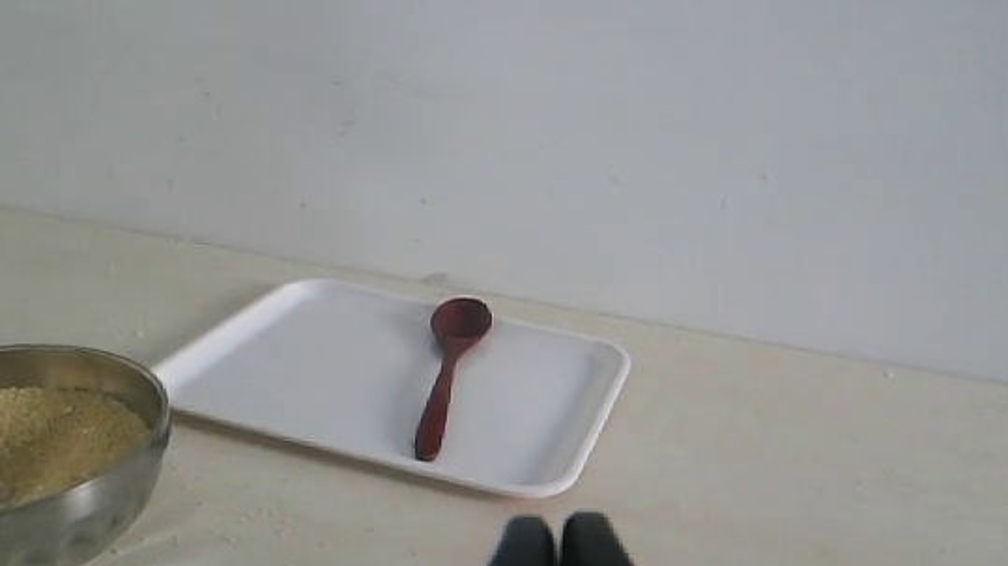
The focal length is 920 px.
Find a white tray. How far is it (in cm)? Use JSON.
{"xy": [330, 363], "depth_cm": 59.6}
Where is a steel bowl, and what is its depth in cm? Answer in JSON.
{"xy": [27, 546], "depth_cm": 35.4}
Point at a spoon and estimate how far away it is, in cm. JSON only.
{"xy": [462, 322], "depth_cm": 64.7}
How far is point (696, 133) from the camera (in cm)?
63.6
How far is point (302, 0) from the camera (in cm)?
65.2
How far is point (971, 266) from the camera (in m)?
0.636
